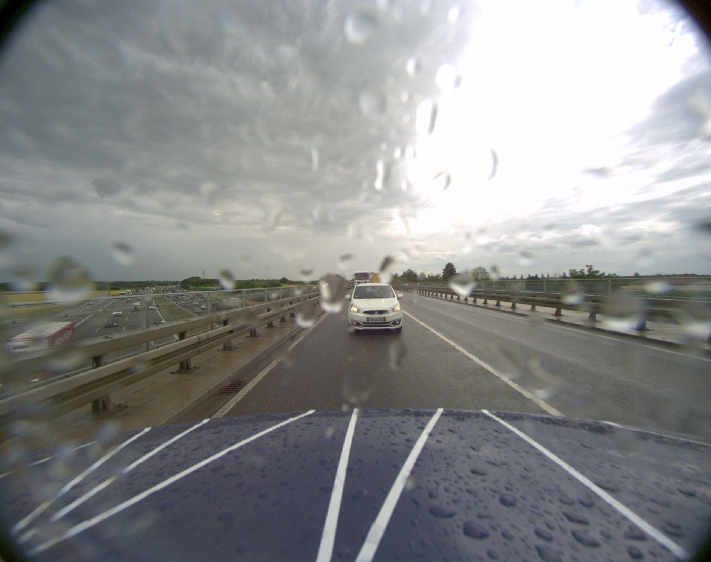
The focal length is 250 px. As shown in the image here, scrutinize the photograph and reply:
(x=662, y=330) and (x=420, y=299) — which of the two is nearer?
(x=662, y=330)

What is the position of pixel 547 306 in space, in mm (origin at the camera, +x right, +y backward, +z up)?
(7092, -9284, -849)

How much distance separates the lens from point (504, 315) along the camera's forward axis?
421 inches

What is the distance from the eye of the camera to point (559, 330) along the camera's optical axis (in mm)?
7438

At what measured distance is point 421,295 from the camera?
1006 inches

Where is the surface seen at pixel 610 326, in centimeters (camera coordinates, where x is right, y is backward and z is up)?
(753, -740, -126)

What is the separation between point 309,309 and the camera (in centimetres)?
1461

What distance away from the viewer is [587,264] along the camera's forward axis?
142ft

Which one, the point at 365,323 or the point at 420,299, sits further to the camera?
the point at 420,299

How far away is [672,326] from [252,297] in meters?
11.4

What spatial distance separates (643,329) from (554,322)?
1969 mm

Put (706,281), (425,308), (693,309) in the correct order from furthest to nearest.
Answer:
1. (425,308)
2. (706,281)
3. (693,309)

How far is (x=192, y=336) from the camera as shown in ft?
14.1

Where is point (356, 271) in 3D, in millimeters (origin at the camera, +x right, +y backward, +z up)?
(-24, -39860, 2008)

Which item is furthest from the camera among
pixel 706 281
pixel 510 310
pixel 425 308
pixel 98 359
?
pixel 425 308

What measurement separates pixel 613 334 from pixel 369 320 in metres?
6.43

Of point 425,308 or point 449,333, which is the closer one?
point 449,333

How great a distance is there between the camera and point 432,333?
24.7 feet

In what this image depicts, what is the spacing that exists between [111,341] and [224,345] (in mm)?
1607

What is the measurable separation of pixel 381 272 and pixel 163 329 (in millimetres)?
55933

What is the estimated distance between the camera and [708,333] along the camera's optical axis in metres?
4.93

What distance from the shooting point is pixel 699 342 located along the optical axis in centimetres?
551

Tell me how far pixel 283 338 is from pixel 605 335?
28.3 feet
